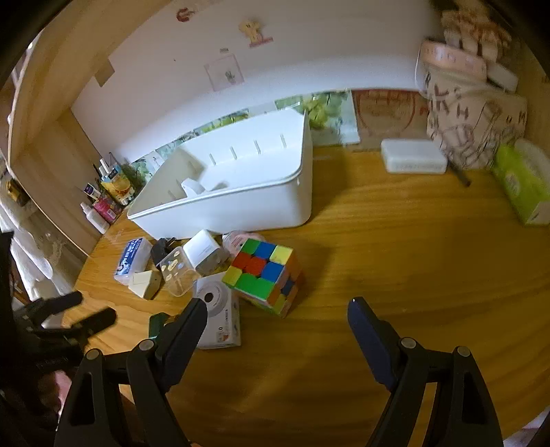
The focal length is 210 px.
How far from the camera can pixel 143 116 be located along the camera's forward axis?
16.02 inches

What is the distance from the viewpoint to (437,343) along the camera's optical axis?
14.2 centimetres

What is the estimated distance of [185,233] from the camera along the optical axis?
1.058ft

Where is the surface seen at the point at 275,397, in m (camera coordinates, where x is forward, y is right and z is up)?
(0.163, -0.003, -0.147)

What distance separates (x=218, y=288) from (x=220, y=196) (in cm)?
10.6

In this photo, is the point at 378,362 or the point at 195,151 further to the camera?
the point at 195,151

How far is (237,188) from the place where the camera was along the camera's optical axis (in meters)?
0.23

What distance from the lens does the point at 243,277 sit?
7.54 inches

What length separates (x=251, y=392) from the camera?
0.562 feet

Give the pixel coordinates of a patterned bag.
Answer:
(471,113)

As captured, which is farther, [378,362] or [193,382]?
[193,382]

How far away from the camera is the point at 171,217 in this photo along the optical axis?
0.29 metres

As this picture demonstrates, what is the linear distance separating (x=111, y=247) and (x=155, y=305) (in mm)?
329

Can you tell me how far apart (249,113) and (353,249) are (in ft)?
1.19

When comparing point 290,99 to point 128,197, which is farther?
point 128,197

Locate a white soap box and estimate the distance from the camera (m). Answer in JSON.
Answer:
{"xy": [413, 160], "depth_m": 0.260}

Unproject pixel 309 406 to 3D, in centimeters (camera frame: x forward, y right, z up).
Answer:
(14.9, 2.8, -14.9)

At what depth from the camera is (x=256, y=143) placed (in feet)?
1.38

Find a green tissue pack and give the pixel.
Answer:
[523, 182]

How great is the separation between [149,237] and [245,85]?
37.8 centimetres
